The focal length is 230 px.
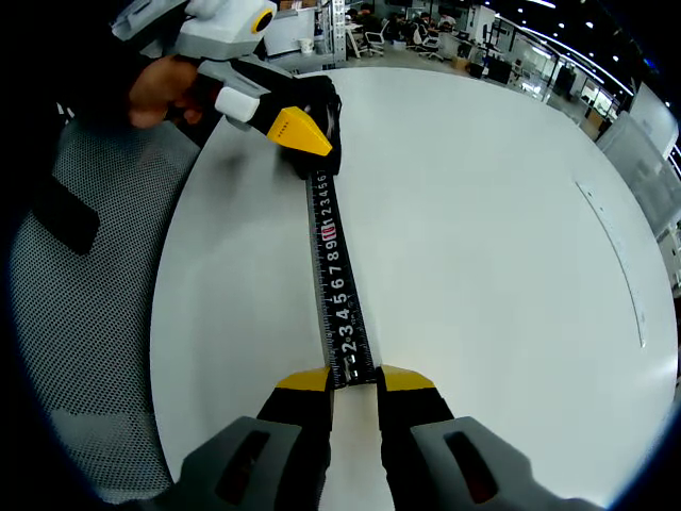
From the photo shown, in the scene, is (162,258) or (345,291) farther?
(162,258)

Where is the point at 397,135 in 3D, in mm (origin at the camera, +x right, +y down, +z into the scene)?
(59, -150, 234)

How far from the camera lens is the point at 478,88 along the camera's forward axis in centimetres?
36.8

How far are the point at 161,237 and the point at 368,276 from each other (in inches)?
9.40

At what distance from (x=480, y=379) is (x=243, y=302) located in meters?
0.174

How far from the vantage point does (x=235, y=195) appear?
19.8 centimetres

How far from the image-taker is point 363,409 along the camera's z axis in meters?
0.115

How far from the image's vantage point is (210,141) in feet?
0.859

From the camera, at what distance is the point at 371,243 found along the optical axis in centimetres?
16.7

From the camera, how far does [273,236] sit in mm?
173

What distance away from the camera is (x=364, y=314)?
0.142 meters

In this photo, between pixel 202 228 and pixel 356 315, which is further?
pixel 202 228

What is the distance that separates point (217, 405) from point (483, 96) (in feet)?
2.189

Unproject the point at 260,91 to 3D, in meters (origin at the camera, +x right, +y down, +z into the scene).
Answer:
(-0.067, -0.130, 0.126)

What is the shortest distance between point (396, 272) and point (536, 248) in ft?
0.489

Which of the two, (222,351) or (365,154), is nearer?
(222,351)

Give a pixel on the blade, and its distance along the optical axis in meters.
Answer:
(334, 287), 0.138 meters

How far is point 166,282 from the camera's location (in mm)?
157
